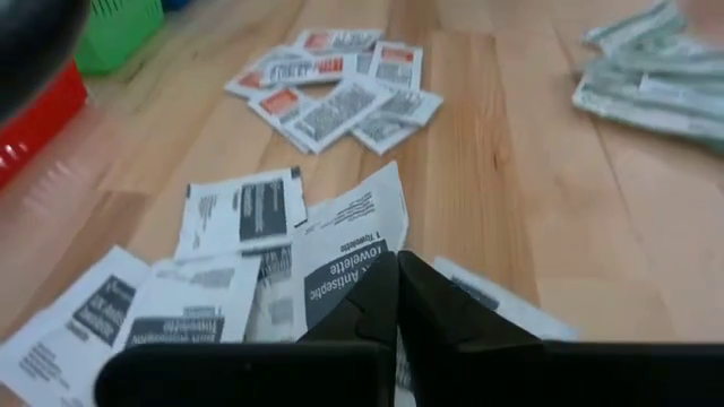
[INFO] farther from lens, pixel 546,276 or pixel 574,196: pixel 574,196
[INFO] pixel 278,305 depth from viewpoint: 14 centimetres
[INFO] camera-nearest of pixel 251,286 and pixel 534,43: pixel 251,286
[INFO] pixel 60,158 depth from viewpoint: 20 centimetres
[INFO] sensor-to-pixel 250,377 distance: 4 centimetres
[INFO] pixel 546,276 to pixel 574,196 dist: 5 centimetres
